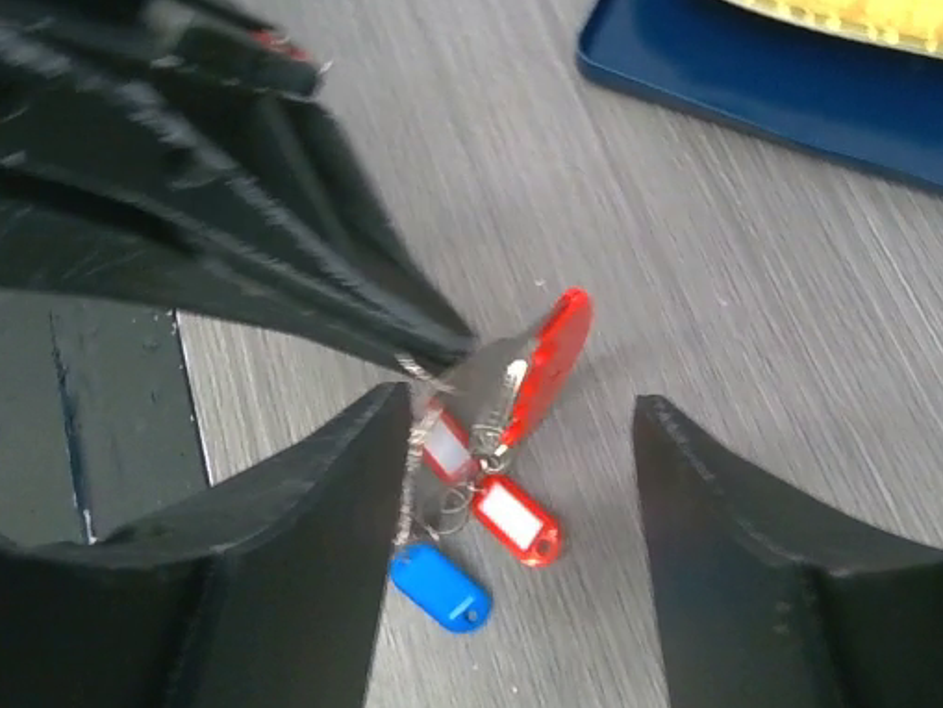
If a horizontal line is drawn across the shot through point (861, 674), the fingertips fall above it.
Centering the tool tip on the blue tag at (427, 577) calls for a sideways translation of 1.6in to the left.
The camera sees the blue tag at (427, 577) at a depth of 11.6in.
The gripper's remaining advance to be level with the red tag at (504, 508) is 1.9in.
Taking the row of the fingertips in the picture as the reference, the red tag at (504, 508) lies below it.
